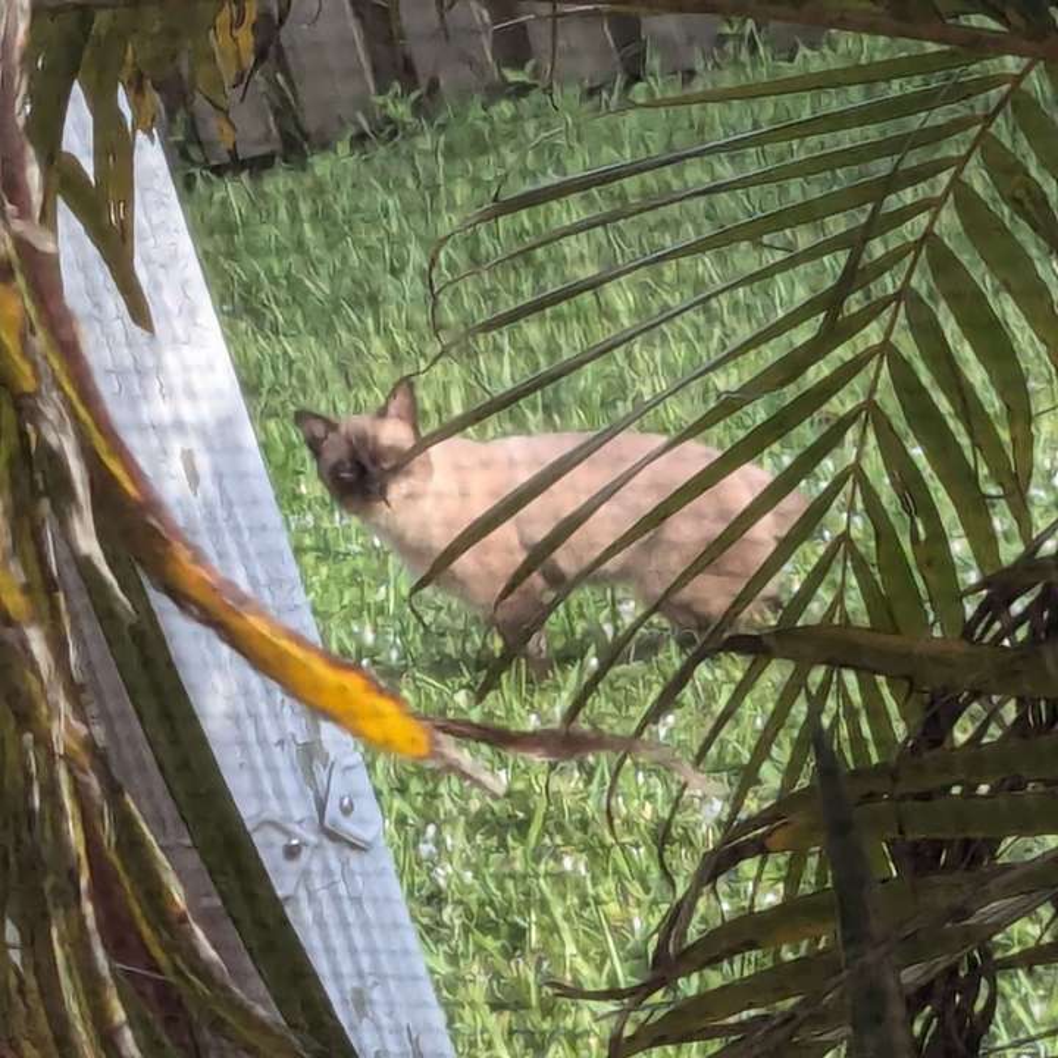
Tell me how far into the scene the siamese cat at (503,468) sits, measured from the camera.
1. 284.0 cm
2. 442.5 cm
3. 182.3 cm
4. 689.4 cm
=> 3.
